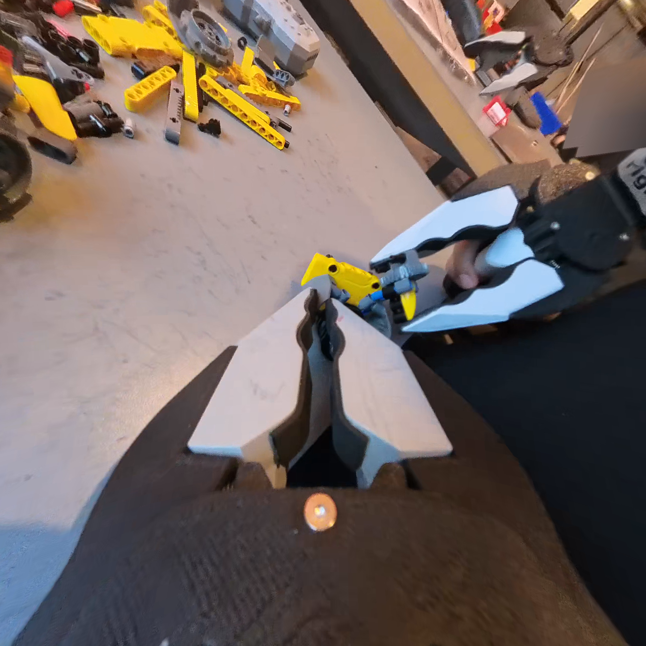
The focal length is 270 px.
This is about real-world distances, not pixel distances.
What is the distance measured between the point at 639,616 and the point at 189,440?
0.165m

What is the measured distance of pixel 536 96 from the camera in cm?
198.5

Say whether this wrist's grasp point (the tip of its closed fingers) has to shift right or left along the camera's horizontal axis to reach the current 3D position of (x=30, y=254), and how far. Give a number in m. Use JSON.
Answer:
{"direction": "left", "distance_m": 0.120}

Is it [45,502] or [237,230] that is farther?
[237,230]

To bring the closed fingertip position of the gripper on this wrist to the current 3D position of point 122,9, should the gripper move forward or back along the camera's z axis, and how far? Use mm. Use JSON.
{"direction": "forward", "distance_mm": 47}

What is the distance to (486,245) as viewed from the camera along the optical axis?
219mm

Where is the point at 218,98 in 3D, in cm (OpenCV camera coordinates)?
(-8.1, -17.2, 20.8)

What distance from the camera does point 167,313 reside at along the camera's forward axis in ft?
0.429

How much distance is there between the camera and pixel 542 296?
0.164 metres

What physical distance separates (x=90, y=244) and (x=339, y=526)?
153mm

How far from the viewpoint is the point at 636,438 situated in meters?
0.129

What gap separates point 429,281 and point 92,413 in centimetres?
27.9

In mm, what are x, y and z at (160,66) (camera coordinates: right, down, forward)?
(-113, -178, 188)

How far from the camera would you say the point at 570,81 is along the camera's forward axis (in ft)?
12.776

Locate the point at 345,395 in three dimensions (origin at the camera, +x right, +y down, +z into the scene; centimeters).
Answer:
(0.7, 2.1, 7.8)

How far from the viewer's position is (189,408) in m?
0.074

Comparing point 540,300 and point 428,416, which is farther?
point 540,300

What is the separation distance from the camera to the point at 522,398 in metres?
0.171

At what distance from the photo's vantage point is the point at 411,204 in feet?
1.125

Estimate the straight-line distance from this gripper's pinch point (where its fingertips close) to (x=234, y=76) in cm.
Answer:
22.4

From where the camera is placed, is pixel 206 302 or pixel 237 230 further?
pixel 237 230

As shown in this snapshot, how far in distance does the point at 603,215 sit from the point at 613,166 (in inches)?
1.19

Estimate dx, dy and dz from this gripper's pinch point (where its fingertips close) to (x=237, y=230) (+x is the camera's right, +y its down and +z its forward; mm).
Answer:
(-55, -45, 22)

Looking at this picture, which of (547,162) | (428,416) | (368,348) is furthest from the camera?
(547,162)

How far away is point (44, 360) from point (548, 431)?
23.9 cm

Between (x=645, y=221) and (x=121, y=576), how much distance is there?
277mm

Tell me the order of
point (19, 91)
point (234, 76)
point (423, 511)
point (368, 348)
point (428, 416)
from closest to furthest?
point (423, 511), point (428, 416), point (368, 348), point (19, 91), point (234, 76)
